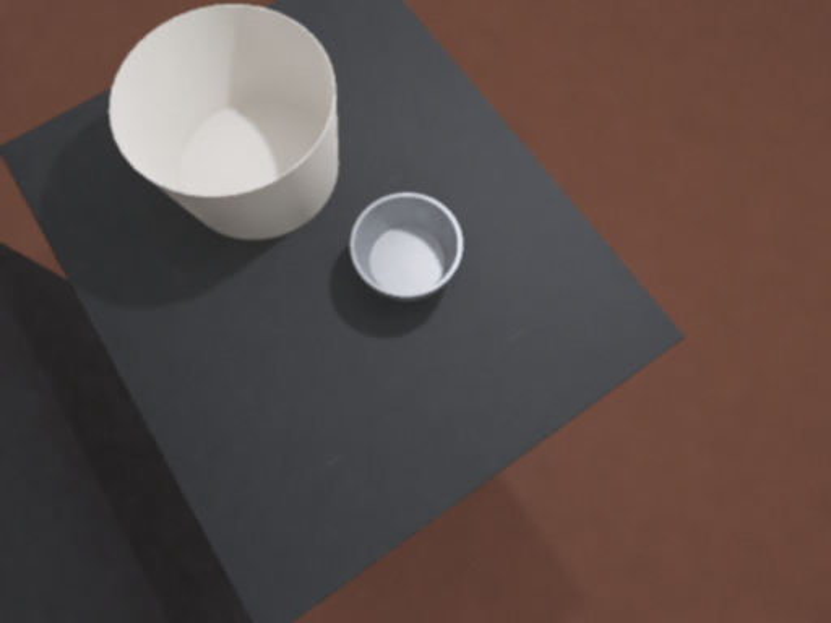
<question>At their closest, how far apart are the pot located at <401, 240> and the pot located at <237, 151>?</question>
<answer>6.6 cm</answer>
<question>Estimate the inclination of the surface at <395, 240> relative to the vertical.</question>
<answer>90°</answer>
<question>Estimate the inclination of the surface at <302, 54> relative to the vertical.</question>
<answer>6°</answer>
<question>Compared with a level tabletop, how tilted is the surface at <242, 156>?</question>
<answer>0°</answer>
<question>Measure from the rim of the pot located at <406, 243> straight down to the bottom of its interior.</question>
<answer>5.6 cm</answer>
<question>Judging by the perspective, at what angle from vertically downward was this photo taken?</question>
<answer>16°</answer>
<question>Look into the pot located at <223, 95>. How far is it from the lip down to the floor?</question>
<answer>15.1 cm</answer>
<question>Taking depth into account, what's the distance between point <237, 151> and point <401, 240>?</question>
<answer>26.7 cm</answer>
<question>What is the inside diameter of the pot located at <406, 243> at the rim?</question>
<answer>12.7 cm</answer>
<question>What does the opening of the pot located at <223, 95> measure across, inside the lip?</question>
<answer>25.1 cm</answer>
